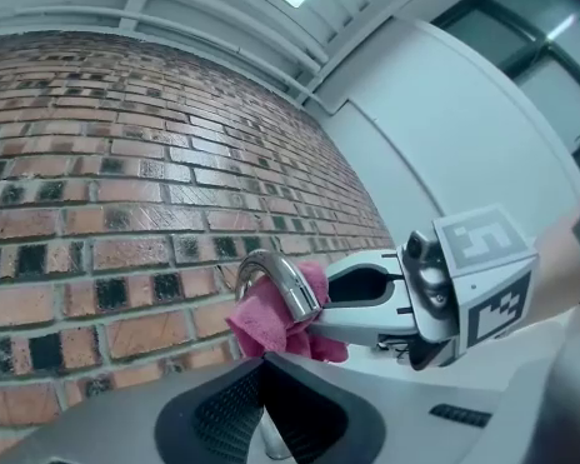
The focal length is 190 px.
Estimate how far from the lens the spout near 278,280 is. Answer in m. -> 0.137
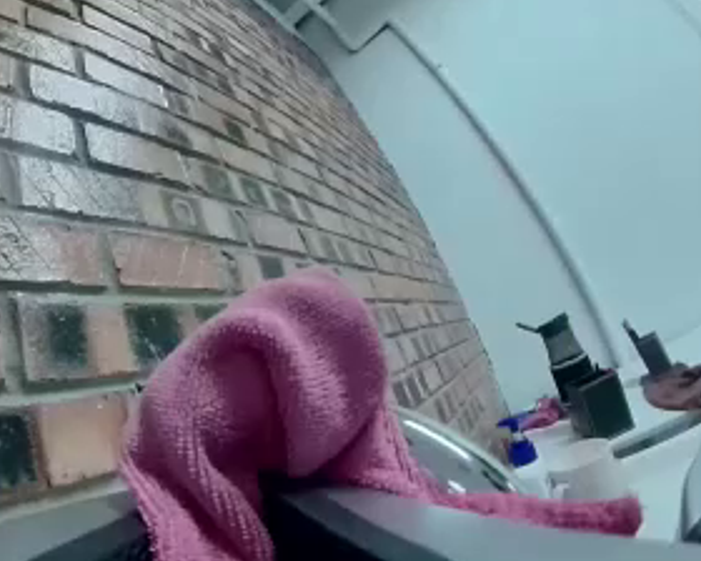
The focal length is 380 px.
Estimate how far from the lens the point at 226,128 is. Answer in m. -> 0.487
